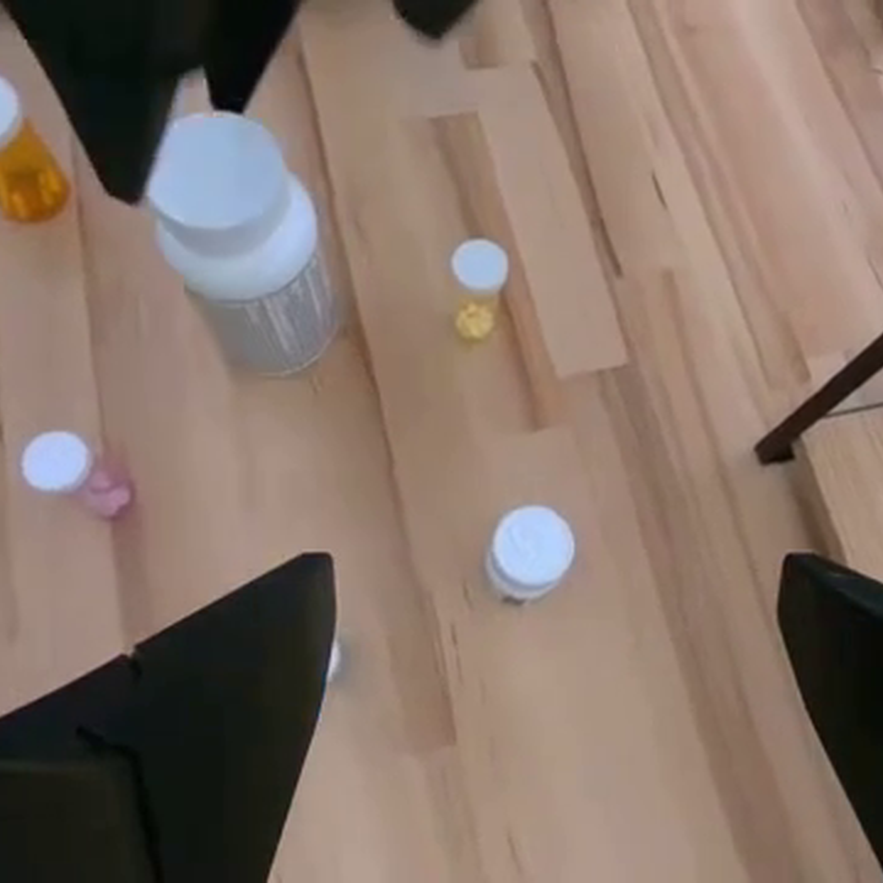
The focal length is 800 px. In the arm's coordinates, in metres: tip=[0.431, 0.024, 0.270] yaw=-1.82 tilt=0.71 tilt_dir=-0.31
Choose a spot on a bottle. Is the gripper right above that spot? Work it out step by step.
Bottle: pixel (229, 197)
Spot straight below the gripper: (482, 695)
Error right in the image ~ -0.100 m
Error up in the image ~ 0.167 m
Image right, in the arm's axes = (cos(yaw), sin(yaw)) = (cos(-1.82), sin(-1.82)) = (-0.247, -0.969)
Image up, in the arm's axes = (-sin(yaw), cos(yaw)) = (0.969, -0.247)
Move = error right * image right + error up * image up = -0.100 * (-0.247, -0.969) + 0.167 * (0.969, -0.247) = (0.187, 0.056) m
Target = tip + move = (0.431, 0.024) + (0.187, 0.056) = (0.618, 0.080) m
Distance to move = sqrt(0.187**2 + 0.056**2) = 0.195 m
Lined up (within 0.02 m)? 0.195 >= 0.02, so no
